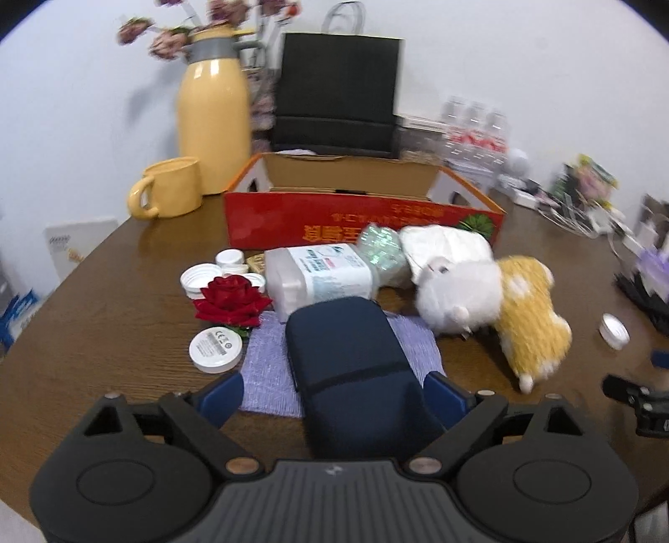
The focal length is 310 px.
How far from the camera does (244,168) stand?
374 mm

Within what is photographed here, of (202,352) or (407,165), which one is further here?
(407,165)

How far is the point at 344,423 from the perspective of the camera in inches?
6.15

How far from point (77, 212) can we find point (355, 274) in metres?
1.07

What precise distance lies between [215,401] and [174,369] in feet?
0.38

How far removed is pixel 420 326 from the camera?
0.789 feet

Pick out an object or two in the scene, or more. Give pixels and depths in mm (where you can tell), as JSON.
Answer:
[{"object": "white round disc", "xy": [215, 349], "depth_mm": 210}, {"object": "black paper bag", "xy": [339, 92], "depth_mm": 532}, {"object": "yellow jug", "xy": [213, 125], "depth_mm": 425}, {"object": "lilac cloth", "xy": [272, 368], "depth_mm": 207}, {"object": "navy pouch", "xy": [356, 368], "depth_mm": 178}, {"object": "red cardboard box", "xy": [364, 217]}]

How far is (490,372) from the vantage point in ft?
0.72

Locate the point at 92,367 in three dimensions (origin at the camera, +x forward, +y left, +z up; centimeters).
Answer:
(19.1, 19.7, -5.3)

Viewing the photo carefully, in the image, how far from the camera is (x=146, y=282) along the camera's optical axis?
0.28 m

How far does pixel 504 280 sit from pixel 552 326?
53 millimetres

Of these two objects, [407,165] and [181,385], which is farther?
[407,165]

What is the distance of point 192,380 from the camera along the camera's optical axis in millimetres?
198

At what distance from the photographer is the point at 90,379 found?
0.597ft

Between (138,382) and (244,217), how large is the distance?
0.652 ft

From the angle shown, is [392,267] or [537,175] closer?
[392,267]

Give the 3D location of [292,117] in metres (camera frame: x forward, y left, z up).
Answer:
(0.566, 0.090, 0.387)

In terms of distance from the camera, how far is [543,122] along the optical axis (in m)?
0.61
